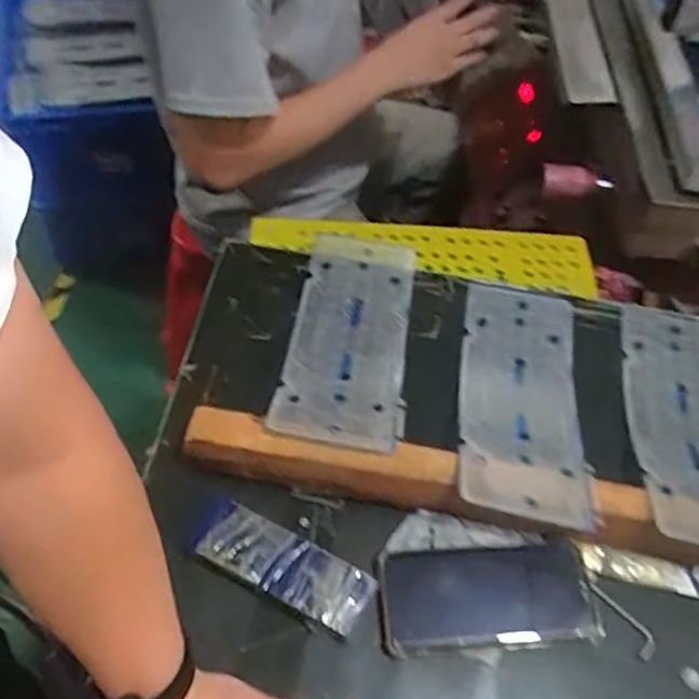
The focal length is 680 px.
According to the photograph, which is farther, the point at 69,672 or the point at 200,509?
the point at 200,509

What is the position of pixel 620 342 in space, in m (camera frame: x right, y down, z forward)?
(0.263, -0.007, 0.664)

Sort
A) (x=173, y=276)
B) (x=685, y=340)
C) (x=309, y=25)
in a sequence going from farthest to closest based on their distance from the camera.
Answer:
(x=173, y=276)
(x=309, y=25)
(x=685, y=340)

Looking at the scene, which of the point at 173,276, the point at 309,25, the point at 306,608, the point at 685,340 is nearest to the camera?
the point at 306,608

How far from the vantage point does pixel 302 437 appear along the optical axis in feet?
1.802

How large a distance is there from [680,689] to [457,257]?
0.451 metres

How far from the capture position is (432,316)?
0.689m

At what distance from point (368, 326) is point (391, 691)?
1.040ft

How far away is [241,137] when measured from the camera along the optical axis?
2.661ft

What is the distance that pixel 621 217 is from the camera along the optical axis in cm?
78.1

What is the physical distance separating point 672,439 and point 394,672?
32.4 cm

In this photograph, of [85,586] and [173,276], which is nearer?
[85,586]

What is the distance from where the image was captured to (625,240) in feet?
2.646

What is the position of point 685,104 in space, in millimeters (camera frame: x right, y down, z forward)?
(382, -279, 778)

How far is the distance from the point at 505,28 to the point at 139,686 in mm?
1214

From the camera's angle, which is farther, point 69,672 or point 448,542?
point 448,542

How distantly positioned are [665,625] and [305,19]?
29.54 inches

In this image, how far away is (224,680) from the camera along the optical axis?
1.522 feet

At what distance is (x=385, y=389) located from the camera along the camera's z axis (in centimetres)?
60.5

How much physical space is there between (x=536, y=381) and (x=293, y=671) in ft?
1.083

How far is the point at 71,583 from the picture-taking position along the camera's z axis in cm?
34.4

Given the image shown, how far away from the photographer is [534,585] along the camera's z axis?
0.518m

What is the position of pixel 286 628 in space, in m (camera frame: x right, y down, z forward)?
(-0.046, 0.205, 0.504)
